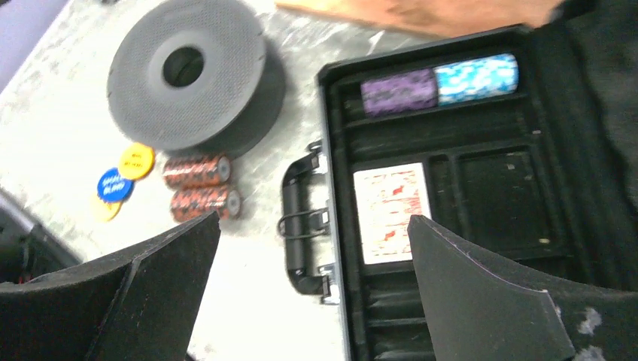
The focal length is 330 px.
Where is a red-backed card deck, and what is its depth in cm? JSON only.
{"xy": [390, 189], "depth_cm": 31.8}
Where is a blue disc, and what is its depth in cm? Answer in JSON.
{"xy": [113, 186], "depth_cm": 41.8}
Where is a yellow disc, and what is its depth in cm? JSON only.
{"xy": [136, 161], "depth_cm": 42.2}
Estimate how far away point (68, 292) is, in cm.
6.3
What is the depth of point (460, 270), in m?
0.092
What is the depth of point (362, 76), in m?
0.345
